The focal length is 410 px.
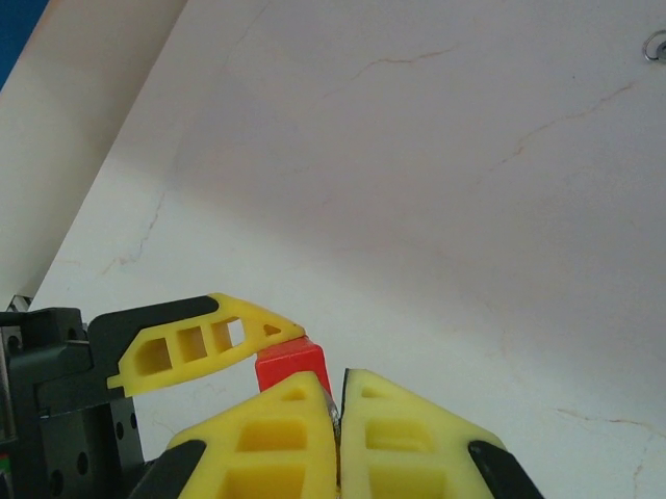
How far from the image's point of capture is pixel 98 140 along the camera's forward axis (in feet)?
2.016

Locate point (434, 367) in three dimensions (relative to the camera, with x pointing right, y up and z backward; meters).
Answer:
(0.061, -0.069, -0.240)

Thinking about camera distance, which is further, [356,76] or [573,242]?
[356,76]

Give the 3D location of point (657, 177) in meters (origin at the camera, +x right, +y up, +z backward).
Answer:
(0.168, 0.037, -0.208)

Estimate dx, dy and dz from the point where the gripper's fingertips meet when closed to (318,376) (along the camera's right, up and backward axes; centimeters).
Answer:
(-0.5, -0.4, -2.6)

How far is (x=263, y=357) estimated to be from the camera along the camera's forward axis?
0.401 feet

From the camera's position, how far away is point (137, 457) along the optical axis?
0.535 feet

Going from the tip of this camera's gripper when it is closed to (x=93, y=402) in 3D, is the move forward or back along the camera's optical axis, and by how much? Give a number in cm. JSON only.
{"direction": "forward", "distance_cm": 2.3}

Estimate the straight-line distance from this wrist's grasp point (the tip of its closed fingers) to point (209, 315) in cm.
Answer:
6.1

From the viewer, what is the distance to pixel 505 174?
0.829 ft

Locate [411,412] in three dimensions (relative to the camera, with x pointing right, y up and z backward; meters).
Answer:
(0.014, -0.029, -0.072)

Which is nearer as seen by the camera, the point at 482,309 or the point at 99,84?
the point at 482,309

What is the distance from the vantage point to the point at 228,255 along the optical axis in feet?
1.219

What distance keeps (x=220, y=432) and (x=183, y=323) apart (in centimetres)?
7.3

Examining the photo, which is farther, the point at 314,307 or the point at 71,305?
the point at 71,305

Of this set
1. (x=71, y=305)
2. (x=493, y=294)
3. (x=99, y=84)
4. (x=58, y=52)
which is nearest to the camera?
(x=493, y=294)

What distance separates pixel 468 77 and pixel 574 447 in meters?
0.239

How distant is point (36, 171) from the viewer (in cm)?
57.0

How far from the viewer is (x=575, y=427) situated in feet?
0.636

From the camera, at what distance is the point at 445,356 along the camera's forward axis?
0.238 metres

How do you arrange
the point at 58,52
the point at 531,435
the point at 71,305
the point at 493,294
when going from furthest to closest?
the point at 58,52 > the point at 71,305 > the point at 493,294 > the point at 531,435

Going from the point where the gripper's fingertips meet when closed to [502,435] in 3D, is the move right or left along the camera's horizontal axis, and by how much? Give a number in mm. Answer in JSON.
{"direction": "right", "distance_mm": 87}

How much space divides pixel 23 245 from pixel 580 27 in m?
0.703

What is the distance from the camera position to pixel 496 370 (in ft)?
0.723

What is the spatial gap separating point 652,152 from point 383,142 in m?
0.167

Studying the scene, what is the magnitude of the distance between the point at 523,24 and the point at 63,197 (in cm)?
62.8

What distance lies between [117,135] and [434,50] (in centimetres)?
52.2
